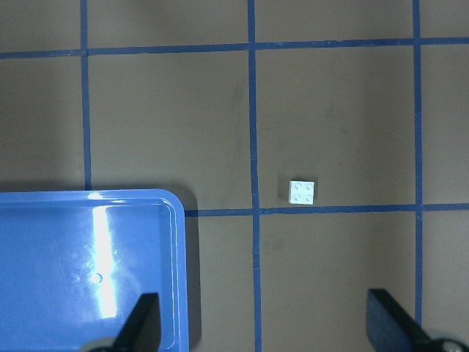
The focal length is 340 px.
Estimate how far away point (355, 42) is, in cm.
48.6
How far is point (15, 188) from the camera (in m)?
0.503
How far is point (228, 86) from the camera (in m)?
0.491
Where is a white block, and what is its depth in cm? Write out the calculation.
Pixel: (302, 191)
Opposite edges: (289, 191), (313, 193)
Span in the image = sqrt((313 - 289)^2 + (193 - 191)^2) = 24 px
Actual span: about 3.3 cm
Depth = focal length * actual span / span in the image = 340 * 3.3 / 24 = 46.8 cm
